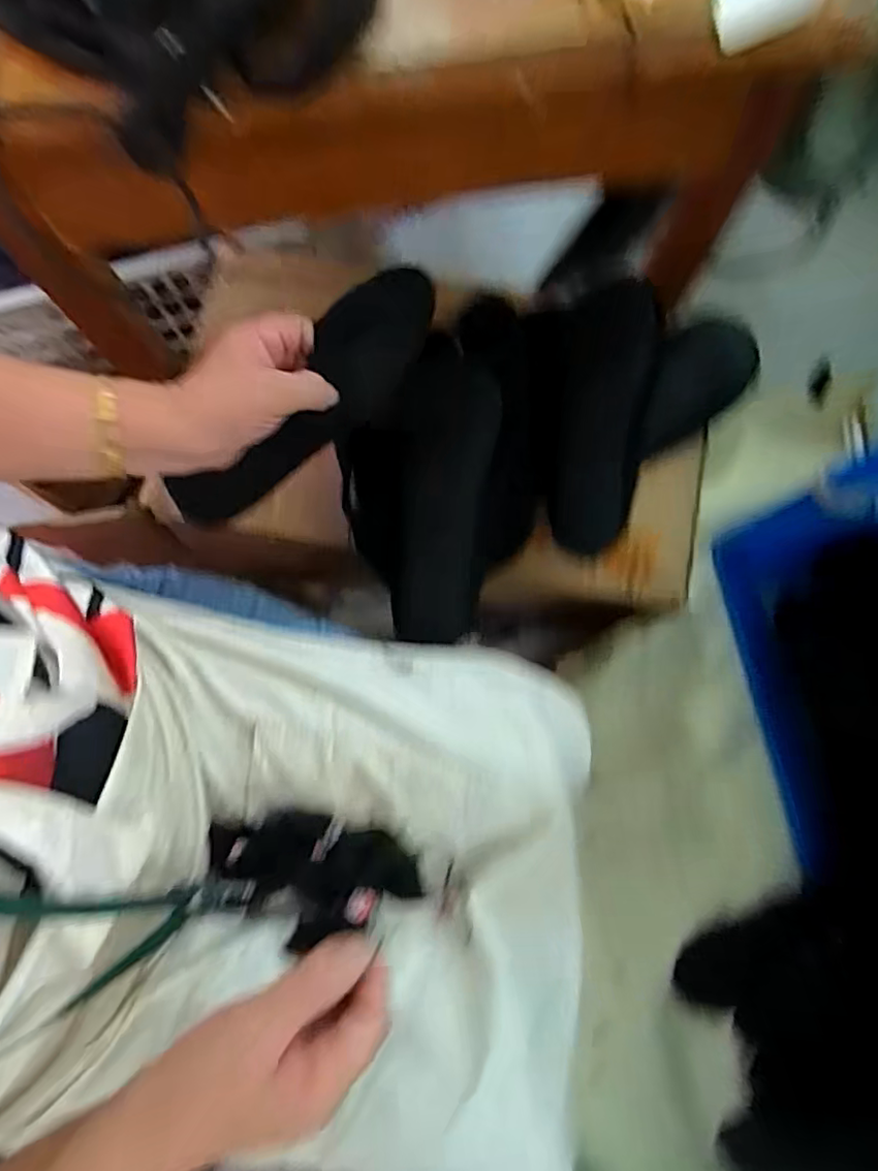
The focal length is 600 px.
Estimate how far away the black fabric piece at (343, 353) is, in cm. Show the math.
Opposite edges: (430, 279), (195, 525)
Physical span ≈ 25.4 cm
Span in the image = √((430 - 195)² + (525 - 279)²) = 340 px
Distance from the camera = focal length · physical span / span in the image = 600 · 25.4 / 340 = 44.8 cm
